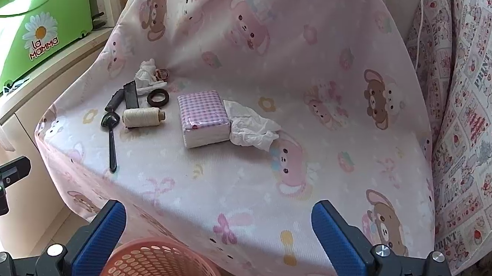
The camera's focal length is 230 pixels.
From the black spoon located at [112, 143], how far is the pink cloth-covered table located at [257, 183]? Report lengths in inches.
Around 7.1 inches
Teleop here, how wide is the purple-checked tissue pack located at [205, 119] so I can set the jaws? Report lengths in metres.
Around 0.052 metres
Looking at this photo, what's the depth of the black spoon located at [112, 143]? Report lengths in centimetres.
Around 26.4 centimetres
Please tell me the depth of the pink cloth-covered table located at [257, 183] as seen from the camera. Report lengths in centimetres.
Around 22.0 centimetres
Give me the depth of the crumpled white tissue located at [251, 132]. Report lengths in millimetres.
Around 242 millimetres
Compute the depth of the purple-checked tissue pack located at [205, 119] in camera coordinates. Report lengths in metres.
Around 0.248 metres
